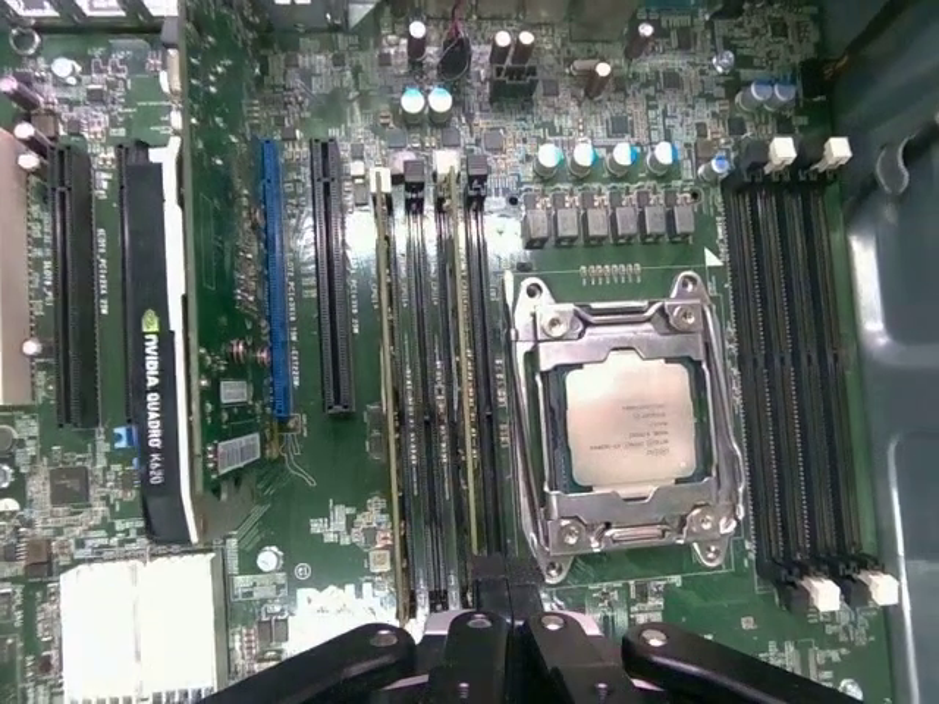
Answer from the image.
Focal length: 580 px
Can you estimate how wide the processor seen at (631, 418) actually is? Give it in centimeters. The width of the processor seen at (631, 418) is 4.4 cm.
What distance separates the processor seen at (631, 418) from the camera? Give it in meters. Relative to the camera, the processor seen at (631, 418) sits at a depth of 0.194 m.
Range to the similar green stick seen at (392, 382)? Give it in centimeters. The similar green stick seen at (392, 382) lies at roughly 19.3 cm from the camera.
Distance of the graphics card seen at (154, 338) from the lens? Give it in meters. The range from the camera to the graphics card seen at (154, 338) is 0.122 m.
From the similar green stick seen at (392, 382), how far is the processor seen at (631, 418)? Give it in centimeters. The actual distance between the similar green stick seen at (392, 382) and the processor seen at (631, 418) is close to 8.0 cm.
